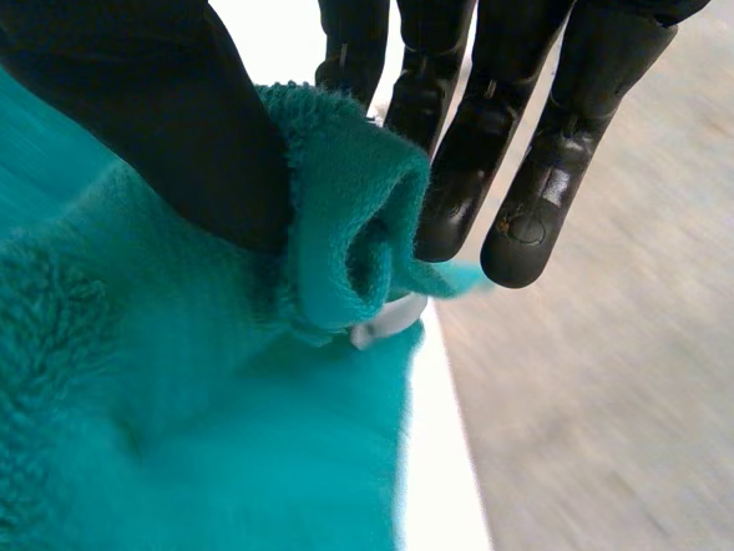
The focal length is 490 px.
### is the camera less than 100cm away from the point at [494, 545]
yes

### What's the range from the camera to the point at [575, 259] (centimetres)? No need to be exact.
62cm

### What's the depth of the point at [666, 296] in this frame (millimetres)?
545mm

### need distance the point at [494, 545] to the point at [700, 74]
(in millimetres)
628mm

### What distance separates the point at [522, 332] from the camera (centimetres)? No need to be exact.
62cm

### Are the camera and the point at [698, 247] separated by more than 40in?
no

